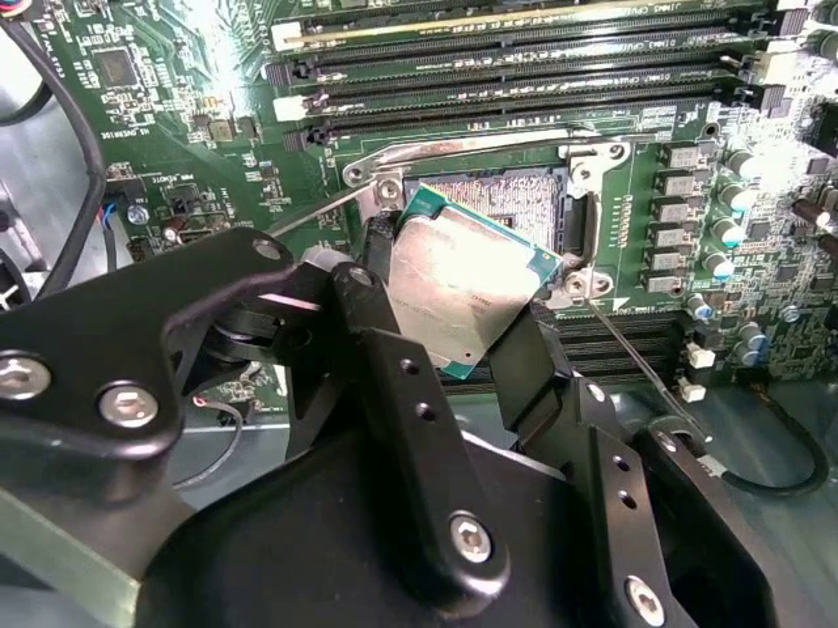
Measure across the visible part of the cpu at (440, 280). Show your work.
True size ~ 4.2 cm
Edges: (392, 254), (513, 320)
Apparent size = sqrt((513 - 392)**2 + (320 - 254)**2) = 138 px
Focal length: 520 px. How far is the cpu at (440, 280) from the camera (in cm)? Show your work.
Distance from the camera = focal length * true size / apparent size = 520 * 4.2 / 138 = 15.8 cm
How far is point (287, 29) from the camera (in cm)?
14.7
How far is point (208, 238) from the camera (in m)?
0.102
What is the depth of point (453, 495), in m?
0.068
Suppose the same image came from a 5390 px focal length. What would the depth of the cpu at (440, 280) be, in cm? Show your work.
Distance from the camera = focal length * true size / apparent size = 5390 * 4.2 / 138 = 164.0 cm
